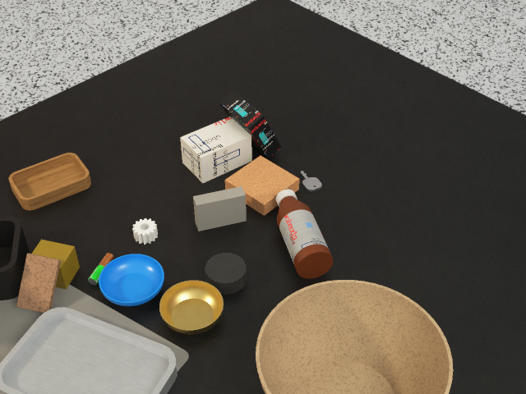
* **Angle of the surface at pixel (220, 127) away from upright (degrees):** 90
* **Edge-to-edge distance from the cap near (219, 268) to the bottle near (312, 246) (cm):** 6.4
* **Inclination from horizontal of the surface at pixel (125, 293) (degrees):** 0
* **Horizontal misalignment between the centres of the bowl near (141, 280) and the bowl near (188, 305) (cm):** 9.5
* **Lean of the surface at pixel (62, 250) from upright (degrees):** 90
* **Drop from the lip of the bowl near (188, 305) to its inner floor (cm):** 2.2
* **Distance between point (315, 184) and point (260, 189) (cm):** 9.4
